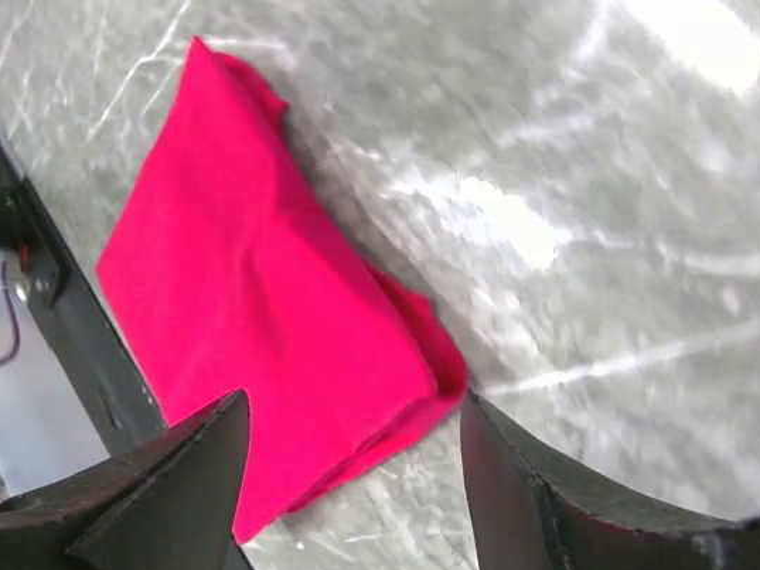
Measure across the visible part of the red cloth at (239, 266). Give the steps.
Physical size ≈ 24.0 cm
Edge pixels: (160, 133), (363, 471)
Size in pixels = √((363 − 160)² + (471 − 133)²) = 394 px
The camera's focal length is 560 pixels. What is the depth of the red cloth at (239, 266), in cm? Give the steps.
Depth = focal length × physical size ÷ size in pixels = 560 × 24.0 ÷ 394 = 34.1 cm
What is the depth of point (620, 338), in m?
0.228
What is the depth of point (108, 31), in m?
0.412
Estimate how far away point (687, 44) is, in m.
0.192
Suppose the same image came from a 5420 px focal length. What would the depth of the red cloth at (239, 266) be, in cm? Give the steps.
Depth = focal length × physical size ÷ size in pixels = 5420 × 24.0 ÷ 394 = 330.2 cm
